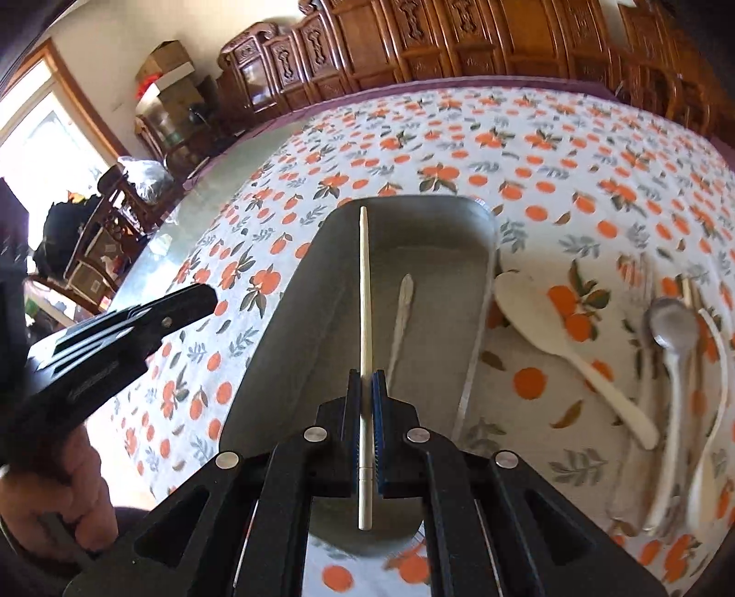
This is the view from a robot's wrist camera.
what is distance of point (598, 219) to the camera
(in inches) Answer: ~7.0 inches
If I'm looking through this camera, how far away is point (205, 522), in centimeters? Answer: ~4.1 centimeters
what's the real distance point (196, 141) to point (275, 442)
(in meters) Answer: ~1.811 meters
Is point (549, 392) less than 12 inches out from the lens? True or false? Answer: true
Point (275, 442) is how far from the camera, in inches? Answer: ~6.7 inches
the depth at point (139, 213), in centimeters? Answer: ~101.4 centimeters
